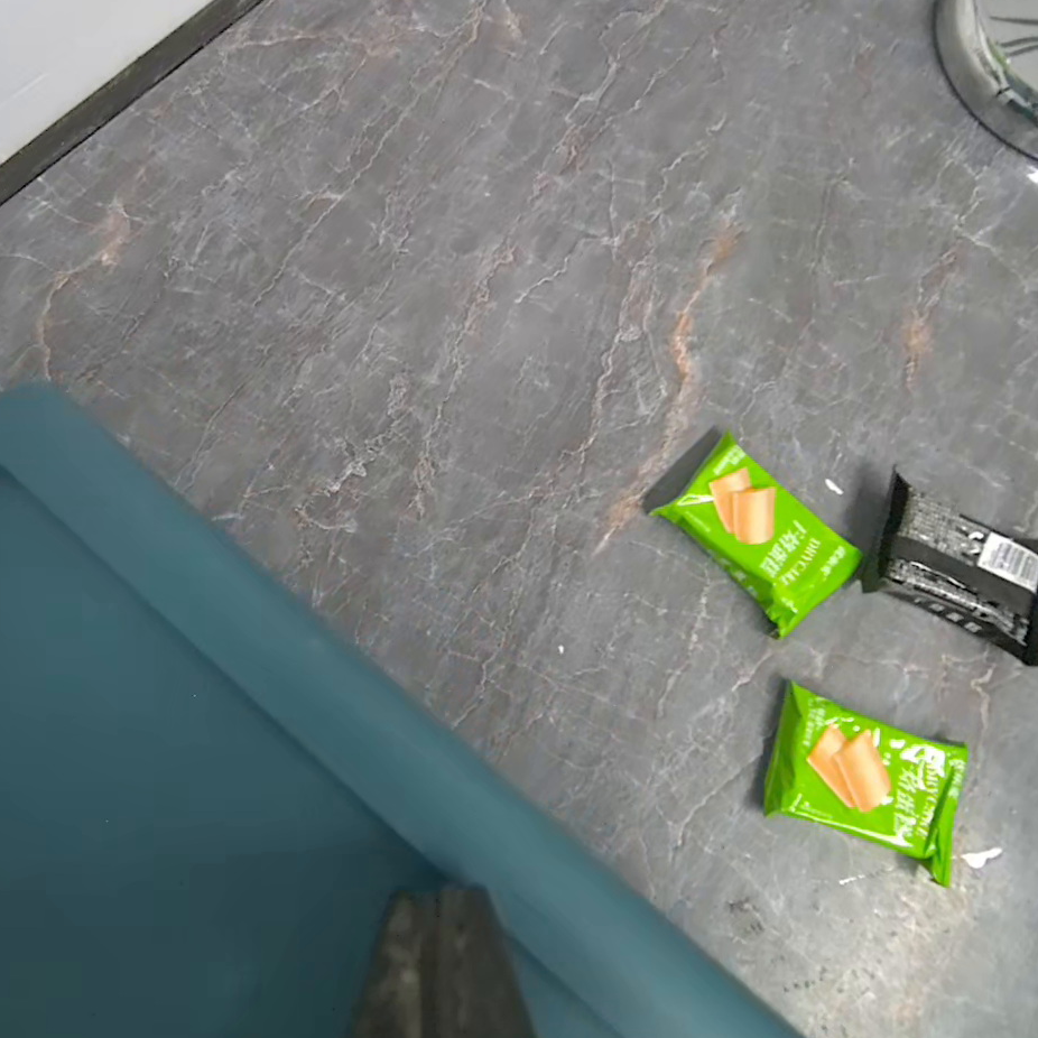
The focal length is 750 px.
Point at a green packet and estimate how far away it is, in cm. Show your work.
Position in the image: (862, 778)
Endpoints: (851, 832), (890, 726)
Size in the image = √((890 − 851)² + (832 − 726)²) = 113 px
True size ≈ 4.2 cm
Distance = focal length × true size ÷ size in the image = 750 × 4.2 ÷ 113 = 27.9 cm
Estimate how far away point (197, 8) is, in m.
0.44
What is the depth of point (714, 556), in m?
0.33
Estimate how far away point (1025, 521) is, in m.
0.34
